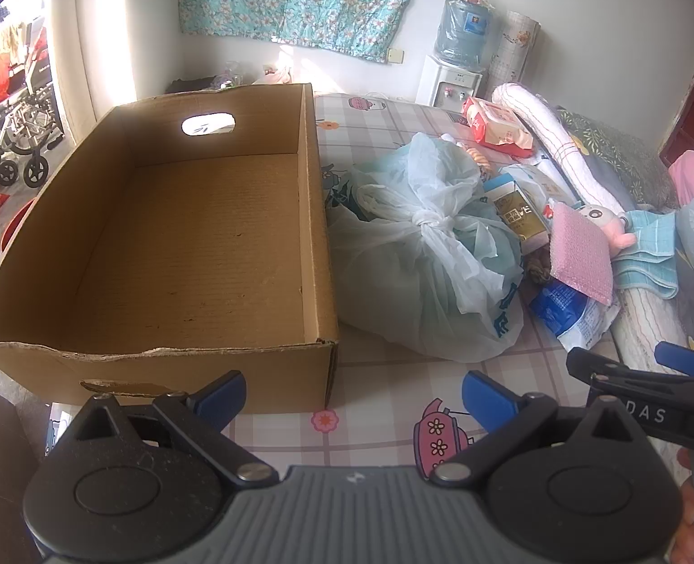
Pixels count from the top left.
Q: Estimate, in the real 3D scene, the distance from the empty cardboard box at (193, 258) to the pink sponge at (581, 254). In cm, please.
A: They're about 41 cm apart.
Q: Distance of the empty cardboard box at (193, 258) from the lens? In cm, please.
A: Roughly 34 cm.
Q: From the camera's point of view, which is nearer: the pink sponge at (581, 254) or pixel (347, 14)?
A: The pink sponge at (581, 254) is closer to the camera.
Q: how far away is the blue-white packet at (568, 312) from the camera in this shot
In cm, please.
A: That's 30 cm.
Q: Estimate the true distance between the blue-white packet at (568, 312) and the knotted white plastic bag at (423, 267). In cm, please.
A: Straight line: 17 cm.
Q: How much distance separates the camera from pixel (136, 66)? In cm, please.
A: About 111 cm from the camera.
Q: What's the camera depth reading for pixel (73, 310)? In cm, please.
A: Looks like 28 cm.
